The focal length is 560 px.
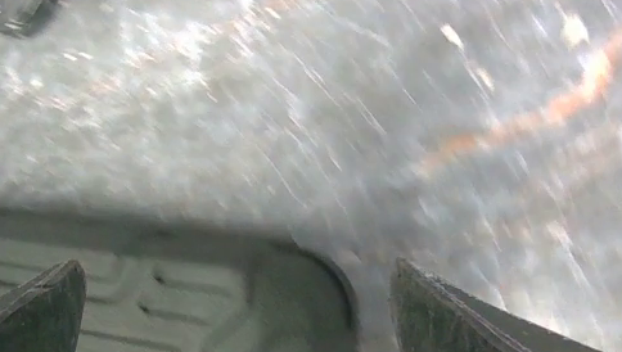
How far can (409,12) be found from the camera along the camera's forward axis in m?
0.262

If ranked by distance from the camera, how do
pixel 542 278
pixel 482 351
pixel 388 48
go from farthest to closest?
pixel 388 48 > pixel 542 278 > pixel 482 351

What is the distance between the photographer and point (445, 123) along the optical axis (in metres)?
0.252

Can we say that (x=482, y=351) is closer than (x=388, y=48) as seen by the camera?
Yes

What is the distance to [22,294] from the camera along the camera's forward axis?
0.353 feet

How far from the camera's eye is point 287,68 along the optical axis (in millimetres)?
272

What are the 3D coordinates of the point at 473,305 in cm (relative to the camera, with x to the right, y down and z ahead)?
(3.2, 2.6, 11.3)

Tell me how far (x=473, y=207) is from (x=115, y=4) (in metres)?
0.213

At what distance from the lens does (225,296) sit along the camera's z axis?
0.193 meters

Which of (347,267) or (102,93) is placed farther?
(102,93)

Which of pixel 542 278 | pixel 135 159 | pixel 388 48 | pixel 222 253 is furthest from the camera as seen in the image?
pixel 135 159

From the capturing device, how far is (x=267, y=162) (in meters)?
0.268

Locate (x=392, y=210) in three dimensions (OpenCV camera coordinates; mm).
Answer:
(35, 15, 253)

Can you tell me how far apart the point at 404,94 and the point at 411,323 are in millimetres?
144

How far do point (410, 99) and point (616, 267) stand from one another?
10.6cm

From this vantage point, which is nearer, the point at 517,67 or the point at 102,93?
the point at 517,67

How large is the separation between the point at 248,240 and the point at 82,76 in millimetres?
157

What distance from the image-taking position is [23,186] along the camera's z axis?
0.298 m

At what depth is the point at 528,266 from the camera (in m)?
0.237

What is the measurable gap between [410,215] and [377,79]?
64mm

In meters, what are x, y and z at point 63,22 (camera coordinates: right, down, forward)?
(-0.141, -0.088, 0.305)

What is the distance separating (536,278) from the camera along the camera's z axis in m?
0.236

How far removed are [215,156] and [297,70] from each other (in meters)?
0.058
